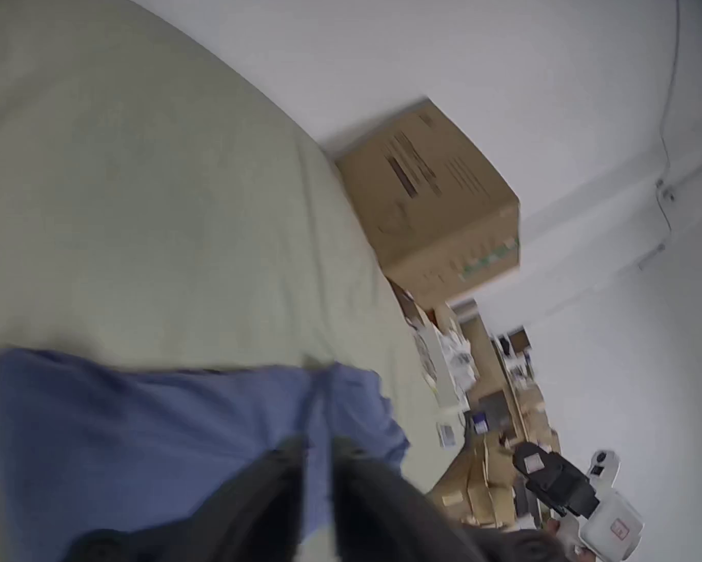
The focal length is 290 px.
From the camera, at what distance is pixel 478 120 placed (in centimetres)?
119.7

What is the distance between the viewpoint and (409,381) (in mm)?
644

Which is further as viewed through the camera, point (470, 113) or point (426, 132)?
point (470, 113)

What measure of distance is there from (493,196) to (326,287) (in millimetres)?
647

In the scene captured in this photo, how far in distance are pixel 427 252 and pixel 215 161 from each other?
0.681 m

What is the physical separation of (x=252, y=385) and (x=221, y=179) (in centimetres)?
28.3

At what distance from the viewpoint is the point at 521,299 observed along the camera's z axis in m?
2.878

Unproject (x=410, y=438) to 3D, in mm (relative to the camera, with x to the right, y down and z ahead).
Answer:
(124, 301, 506)

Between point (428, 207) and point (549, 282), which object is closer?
point (428, 207)

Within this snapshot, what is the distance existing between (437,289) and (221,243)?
0.987 m

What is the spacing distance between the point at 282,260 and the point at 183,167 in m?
0.183

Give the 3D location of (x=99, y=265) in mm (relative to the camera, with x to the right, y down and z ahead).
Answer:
(-181, -18, 159)

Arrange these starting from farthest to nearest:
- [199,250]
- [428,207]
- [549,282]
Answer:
[549,282] > [428,207] > [199,250]

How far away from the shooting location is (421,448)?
0.533 metres

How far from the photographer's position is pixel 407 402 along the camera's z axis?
1.897ft

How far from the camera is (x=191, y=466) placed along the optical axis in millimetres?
146

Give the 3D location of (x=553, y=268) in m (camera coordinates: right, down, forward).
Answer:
(2.264, -0.203, 2.791)

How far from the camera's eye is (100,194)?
7.09 inches

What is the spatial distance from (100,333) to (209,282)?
0.123 metres

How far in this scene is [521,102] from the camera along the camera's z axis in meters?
1.121

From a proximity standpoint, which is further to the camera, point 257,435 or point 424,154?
point 424,154

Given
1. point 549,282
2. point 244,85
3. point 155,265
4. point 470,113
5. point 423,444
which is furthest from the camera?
point 549,282

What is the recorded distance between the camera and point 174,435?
14.8cm
